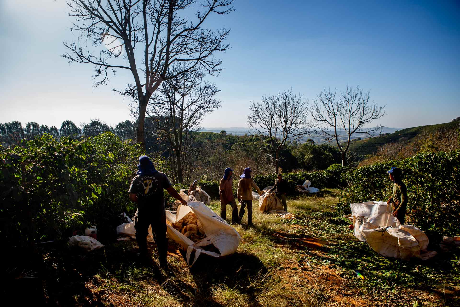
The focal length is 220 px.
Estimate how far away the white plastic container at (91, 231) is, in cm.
444.1
